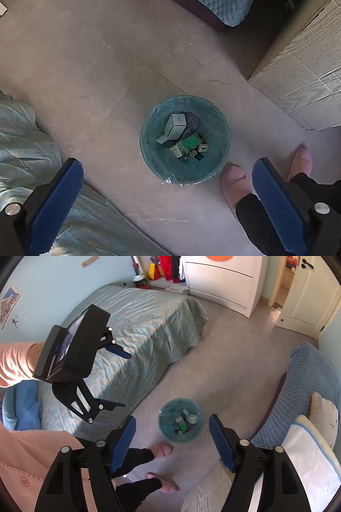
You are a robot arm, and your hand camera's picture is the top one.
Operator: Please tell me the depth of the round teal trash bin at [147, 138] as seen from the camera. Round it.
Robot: 23 inches
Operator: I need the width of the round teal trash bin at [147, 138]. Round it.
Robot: 10 inches
